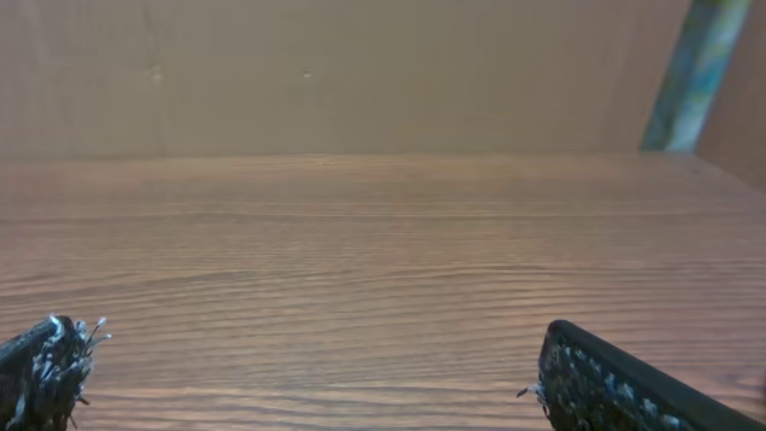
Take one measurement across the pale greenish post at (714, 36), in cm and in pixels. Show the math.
Actual size ≈ 6.7 cm
Opposite edges: (684, 25), (735, 44)
Size in the image = √((735 − 684)² + (44 − 25)²) = 54 px
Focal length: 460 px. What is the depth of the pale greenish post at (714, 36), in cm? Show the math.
Depth = focal length × actual size / size in the image = 460 × 6.7 / 54 = 57.1 cm
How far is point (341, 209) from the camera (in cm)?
50.5
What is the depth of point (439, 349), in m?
0.328
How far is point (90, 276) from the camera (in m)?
0.401
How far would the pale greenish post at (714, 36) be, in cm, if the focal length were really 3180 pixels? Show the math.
Depth = focal length × actual size / size in the image = 3180 × 6.7 / 54 = 394.6 cm
